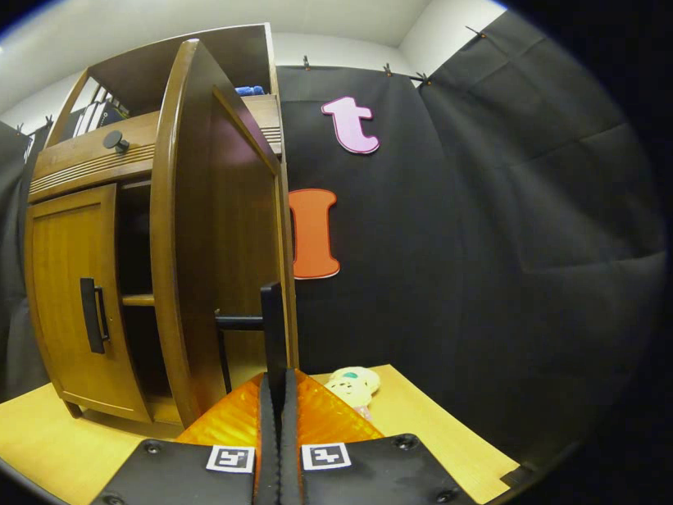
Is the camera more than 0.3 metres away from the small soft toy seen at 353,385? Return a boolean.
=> True
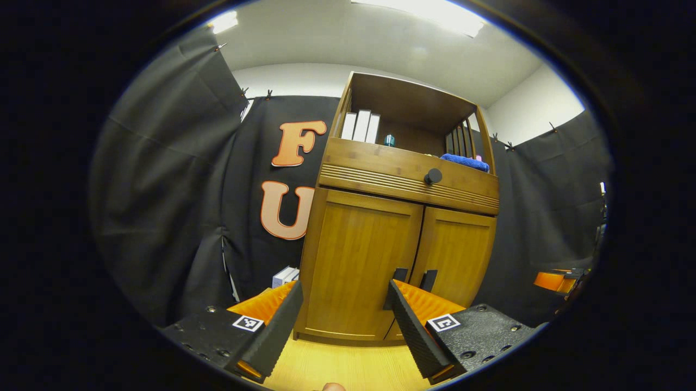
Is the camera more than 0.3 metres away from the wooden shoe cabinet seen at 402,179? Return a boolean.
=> True
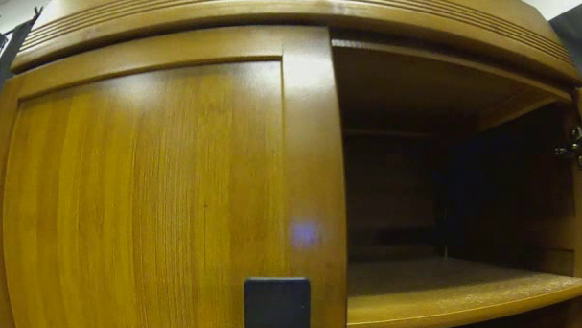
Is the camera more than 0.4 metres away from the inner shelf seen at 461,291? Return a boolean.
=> False
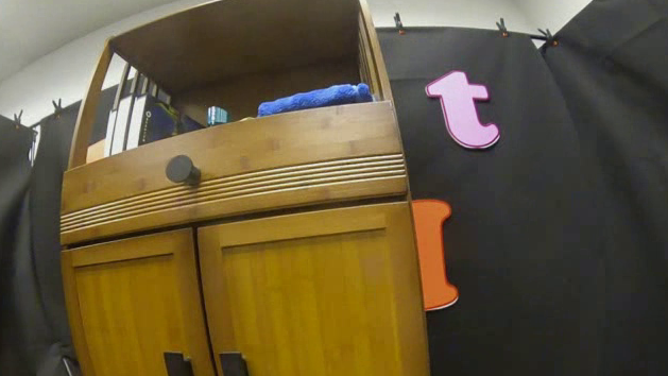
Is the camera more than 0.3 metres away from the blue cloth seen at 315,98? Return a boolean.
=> True
